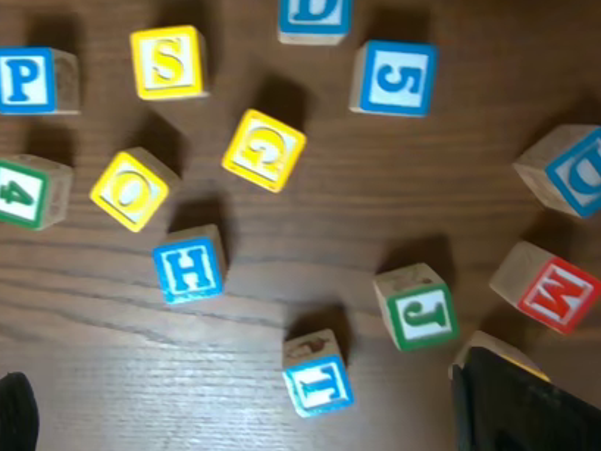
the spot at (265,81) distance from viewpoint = 24.3 cm.
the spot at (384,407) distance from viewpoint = 28.7 cm.
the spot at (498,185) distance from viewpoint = 26.1 cm.
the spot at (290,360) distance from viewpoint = 25.3 cm.
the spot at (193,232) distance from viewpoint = 24.2 cm.
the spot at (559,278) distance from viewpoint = 24.1 cm.
